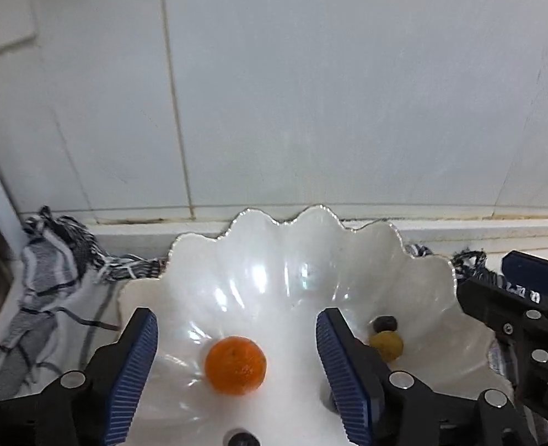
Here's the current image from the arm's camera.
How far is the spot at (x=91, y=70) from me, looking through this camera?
The spot at (x=91, y=70) sits 8.4 inches from the camera.
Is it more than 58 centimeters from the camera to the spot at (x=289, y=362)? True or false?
false
